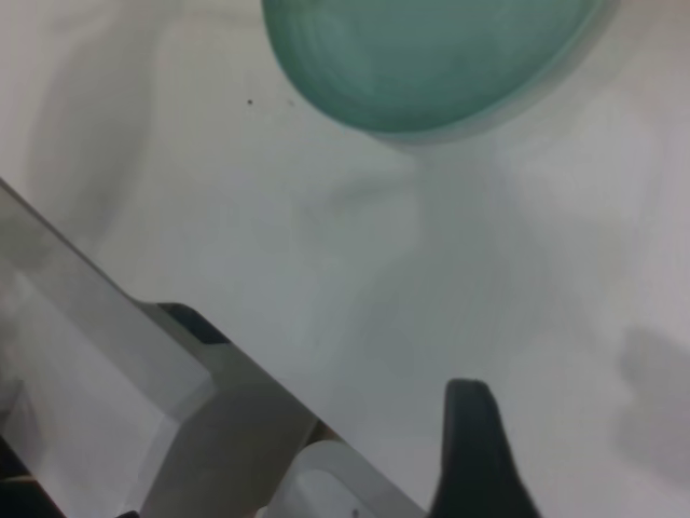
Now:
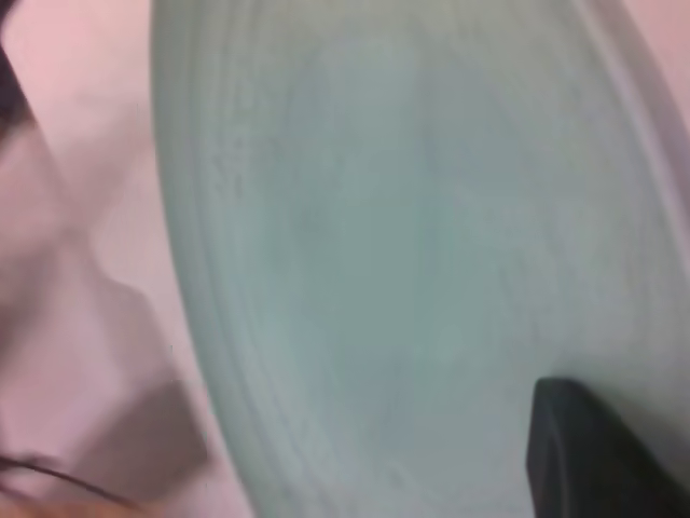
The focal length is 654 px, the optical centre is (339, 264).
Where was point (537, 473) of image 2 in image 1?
on the gripper
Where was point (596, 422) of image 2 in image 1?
on the gripper
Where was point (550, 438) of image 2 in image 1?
on the gripper
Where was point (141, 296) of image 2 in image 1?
[185, 307]
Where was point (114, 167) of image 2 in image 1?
[102, 188]
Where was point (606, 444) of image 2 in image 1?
on the gripper
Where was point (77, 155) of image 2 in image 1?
[55, 191]
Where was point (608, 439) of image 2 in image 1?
on the gripper
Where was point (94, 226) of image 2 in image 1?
[103, 255]
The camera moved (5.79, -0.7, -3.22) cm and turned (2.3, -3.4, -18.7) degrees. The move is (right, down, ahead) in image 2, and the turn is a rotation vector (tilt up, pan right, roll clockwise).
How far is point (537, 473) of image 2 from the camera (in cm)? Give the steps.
Match in image 1: it moves with the camera, so can't triangulate
Estimated depth ≈ 12.0 cm
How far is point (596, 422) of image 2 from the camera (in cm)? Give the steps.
Match in image 1: it moves with the camera, so can't triangulate
Estimated depth ≈ 10.5 cm
